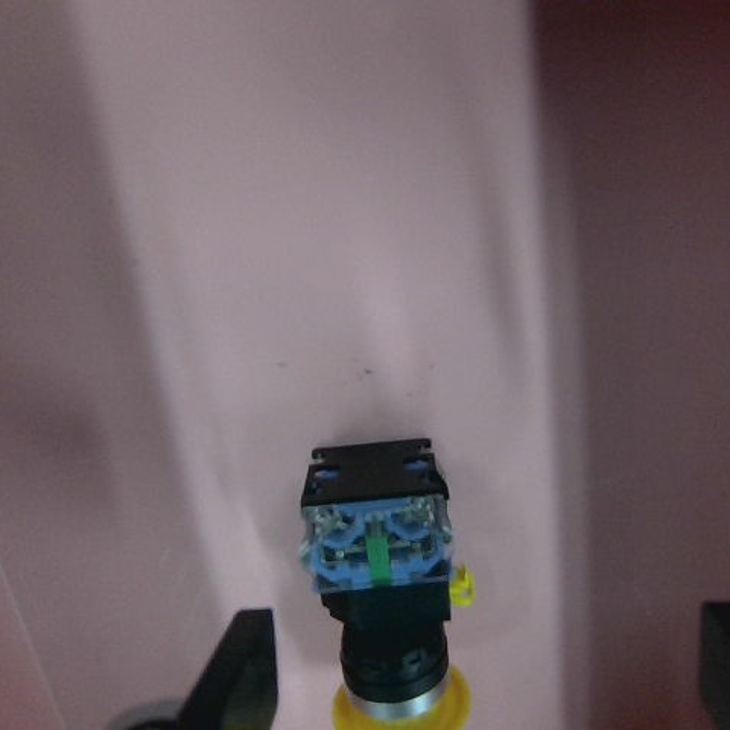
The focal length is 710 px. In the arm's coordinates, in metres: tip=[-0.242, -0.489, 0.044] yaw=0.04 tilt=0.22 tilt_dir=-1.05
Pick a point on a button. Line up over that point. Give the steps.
Button: pixel (379, 593)
Spot straight below the gripper: (457, 528)
Error right in the picture ~ -0.023 m
Error up in the picture ~ 0.002 m
Picture right, in the arm's axes = (cos(yaw), sin(yaw)) = (cos(0.04), sin(0.04)) = (0.999, 0.040)
Picture up, in the arm's axes = (-sin(yaw), cos(yaw)) = (-0.040, 0.999)
Move = error right * picture right + error up * picture up = -0.023 * (0.999, 0.040) + 0.002 * (-0.040, 0.999) = (-0.023, 0.001) m
Target = tip + move = (-0.242, -0.489) + (-0.023, 0.001) = (-0.265, -0.488) m
Length of the move = sqrt((-0.023)**2 + 0.001**2) = 0.023 m
Already lined up (within 0.02 m)? 0.023 >= 0.02, so no
